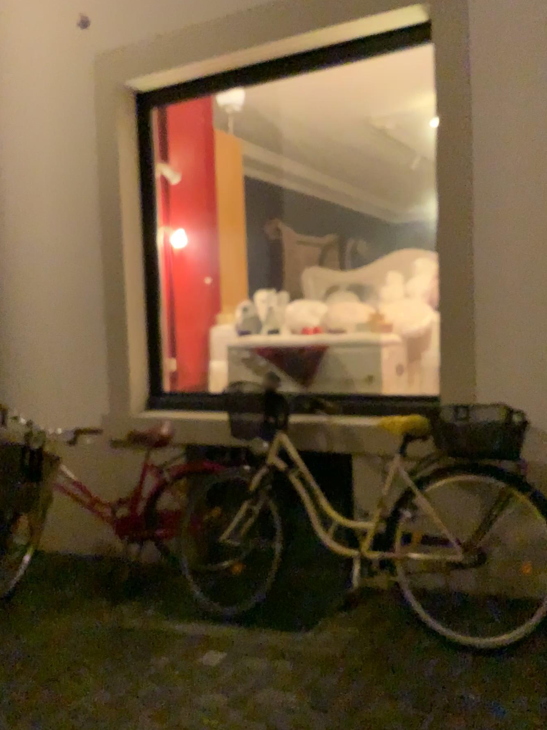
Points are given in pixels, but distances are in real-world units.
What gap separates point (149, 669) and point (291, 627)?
634 millimetres

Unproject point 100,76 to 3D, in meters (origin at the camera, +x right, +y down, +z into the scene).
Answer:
(-1.02, -1.70, 3.91)

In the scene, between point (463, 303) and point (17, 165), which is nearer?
point (463, 303)

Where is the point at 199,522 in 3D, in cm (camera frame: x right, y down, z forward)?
(-40, 84, 356)

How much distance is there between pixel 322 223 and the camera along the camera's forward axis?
3553 mm

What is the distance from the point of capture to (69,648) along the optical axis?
2.95 meters

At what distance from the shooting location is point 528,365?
2876 mm

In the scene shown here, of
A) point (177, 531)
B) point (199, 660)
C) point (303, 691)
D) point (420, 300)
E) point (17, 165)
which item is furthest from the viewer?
point (17, 165)

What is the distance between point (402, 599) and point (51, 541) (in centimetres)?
234

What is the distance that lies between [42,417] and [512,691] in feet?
10.5

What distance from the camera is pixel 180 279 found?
4.50m

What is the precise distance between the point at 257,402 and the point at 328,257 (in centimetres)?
88

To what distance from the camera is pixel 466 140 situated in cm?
295

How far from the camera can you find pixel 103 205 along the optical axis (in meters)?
3.96

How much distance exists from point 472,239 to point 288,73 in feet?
4.71

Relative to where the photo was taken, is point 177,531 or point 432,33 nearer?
point 432,33

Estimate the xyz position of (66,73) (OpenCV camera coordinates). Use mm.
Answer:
(-1257, -1776, 4033)

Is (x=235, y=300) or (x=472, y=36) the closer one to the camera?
(x=472, y=36)

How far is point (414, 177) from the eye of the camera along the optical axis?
10.7ft

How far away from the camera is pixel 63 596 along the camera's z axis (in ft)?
11.5

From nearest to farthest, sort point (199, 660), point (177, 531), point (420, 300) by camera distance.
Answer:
point (199, 660)
point (420, 300)
point (177, 531)

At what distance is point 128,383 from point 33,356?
770 mm

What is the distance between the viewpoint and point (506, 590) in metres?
2.80
